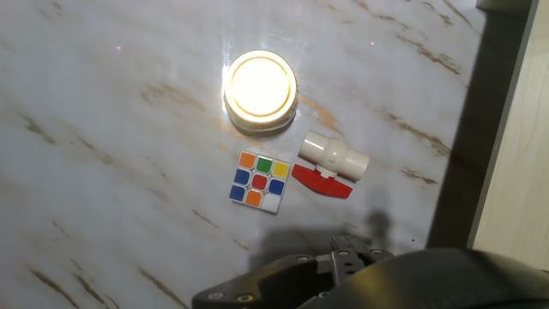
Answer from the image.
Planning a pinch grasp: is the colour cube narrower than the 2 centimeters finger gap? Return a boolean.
false

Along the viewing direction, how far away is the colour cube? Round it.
41 centimeters

